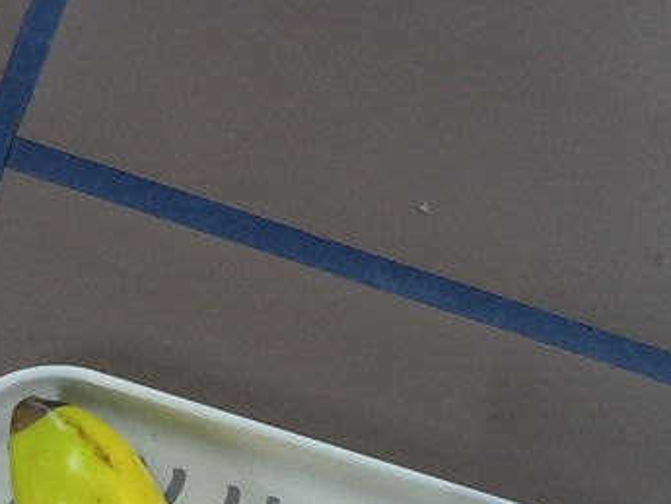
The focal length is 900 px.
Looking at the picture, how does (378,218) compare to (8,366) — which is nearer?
(8,366)

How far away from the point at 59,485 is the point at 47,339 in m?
0.052

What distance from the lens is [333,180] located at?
27.9 cm

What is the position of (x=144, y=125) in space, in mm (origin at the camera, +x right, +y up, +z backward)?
(-57, 38, -272)

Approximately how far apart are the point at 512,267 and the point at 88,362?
0.132m

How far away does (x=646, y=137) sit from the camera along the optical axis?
0.977 feet

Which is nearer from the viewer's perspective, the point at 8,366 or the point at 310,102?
the point at 8,366

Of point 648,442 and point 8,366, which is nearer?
point 8,366

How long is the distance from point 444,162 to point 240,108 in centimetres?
6.5

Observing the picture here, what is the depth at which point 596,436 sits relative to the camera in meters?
0.279

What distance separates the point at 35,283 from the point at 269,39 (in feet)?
0.335

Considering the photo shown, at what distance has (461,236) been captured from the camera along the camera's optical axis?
0.927ft

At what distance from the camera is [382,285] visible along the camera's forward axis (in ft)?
0.907

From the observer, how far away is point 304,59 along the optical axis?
283 millimetres

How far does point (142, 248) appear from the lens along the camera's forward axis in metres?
0.267

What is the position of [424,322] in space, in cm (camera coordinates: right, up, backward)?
(2.7, -2.1, -27.7)

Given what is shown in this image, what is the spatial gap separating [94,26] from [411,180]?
0.107 metres

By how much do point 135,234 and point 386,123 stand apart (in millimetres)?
84

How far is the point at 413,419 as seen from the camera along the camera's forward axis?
271 mm

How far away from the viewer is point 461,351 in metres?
0.277

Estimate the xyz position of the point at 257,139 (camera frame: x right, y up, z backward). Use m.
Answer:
(-0.024, 0.034, -0.277)
